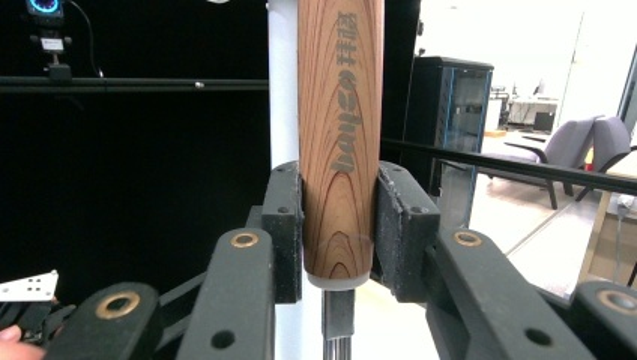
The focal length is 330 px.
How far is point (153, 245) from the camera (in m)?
1.123
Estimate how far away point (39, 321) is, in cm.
36.0
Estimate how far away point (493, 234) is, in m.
2.267
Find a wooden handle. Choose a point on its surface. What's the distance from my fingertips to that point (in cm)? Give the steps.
Where the fingertips would meet: pixel (343, 204), depth ≈ 11.2 cm
Wooden handle: pixel (338, 23), depth ≈ 8.6 cm
Ahead = object depth - fingertip depth = 8.6 - 11.2 = -2.6 cm
Right of the fingertips ≈ -0.3 cm
Down from the fingertips ≈ -5.0 cm
Straight-line distance = √(ahead² + right² + down²) = √((-2.6)² + (-0.3)² + (-5.0)²) = 5.6 cm
